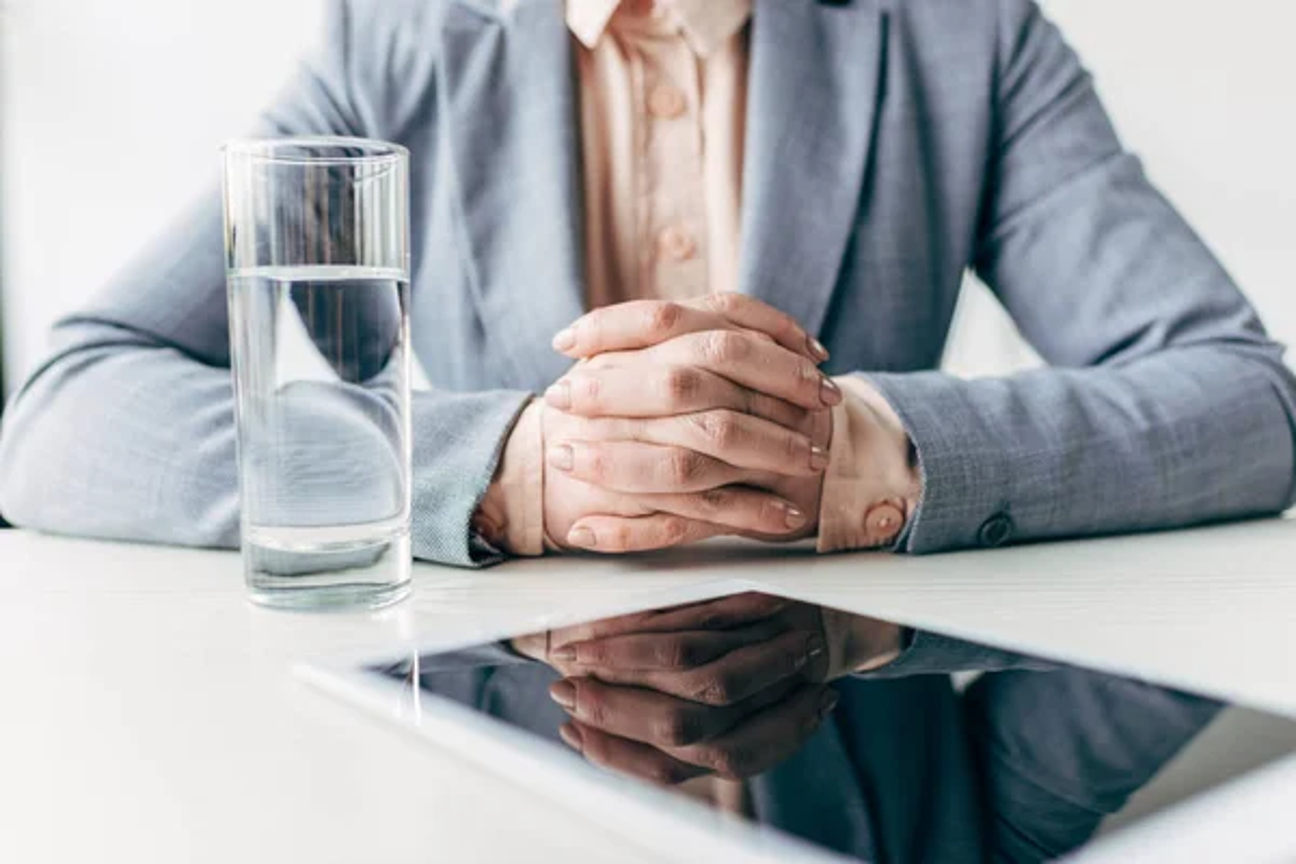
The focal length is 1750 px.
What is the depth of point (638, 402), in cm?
66.2
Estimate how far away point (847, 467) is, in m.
0.699
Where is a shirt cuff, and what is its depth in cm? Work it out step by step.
Pixel: (867, 474)
Endpoints: (862, 547), (869, 385)
Size in pixels = sqrt((869 - 862)^2 + (547 - 385)^2) = 162 px
True size ≈ 6.5 cm
Distance from the camera = focal length * true size / size in pixels = 1750 * 6.5 / 162 = 70.2 cm
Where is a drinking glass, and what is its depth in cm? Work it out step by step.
Pixel: (320, 368)
Endpoints: (312, 139), (329, 605)
Size in pixels = sqrt((329 - 312)^2 + (605 - 139)^2) = 466 px
True size ≈ 14.9 cm
Distance from the camera = focal length * true size / size in pixels = 1750 * 14.9 / 466 = 56.0 cm
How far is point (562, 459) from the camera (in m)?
0.669
